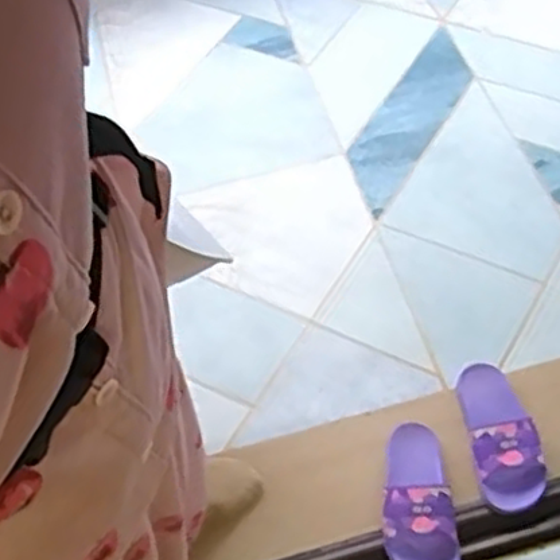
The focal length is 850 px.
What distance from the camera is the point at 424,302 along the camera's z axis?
58.04 inches

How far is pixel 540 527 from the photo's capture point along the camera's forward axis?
115.9cm

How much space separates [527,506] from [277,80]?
1088 millimetres

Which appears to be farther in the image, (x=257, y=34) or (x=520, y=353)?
(x=257, y=34)

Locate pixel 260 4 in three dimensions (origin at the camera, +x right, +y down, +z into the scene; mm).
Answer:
(-46, -659, 2046)

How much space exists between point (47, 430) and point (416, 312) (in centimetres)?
116.8

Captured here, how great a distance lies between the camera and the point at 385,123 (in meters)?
1.76

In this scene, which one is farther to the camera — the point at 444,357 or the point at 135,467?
the point at 444,357

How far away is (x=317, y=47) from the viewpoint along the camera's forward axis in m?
1.99

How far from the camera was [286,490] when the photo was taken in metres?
1.24

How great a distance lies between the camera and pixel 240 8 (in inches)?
80.88

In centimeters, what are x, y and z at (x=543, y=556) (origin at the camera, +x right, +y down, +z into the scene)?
(35.7, 37.5, 113.5)

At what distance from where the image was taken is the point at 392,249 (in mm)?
1556

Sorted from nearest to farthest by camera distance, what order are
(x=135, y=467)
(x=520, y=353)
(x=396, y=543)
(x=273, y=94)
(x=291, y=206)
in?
(x=135, y=467) → (x=396, y=543) → (x=520, y=353) → (x=291, y=206) → (x=273, y=94)

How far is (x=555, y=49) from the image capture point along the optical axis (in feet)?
6.17

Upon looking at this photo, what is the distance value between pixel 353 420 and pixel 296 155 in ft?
2.13

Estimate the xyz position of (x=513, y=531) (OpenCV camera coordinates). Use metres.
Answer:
(0.325, 0.349, 1.166)

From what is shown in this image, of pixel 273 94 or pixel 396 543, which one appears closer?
pixel 396 543

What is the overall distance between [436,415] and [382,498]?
172 mm

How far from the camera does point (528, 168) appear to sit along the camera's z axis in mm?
1643

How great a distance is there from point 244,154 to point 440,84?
0.45m

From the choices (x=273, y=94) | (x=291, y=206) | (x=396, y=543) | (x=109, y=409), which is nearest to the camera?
(x=109, y=409)

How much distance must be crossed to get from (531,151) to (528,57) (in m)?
0.30
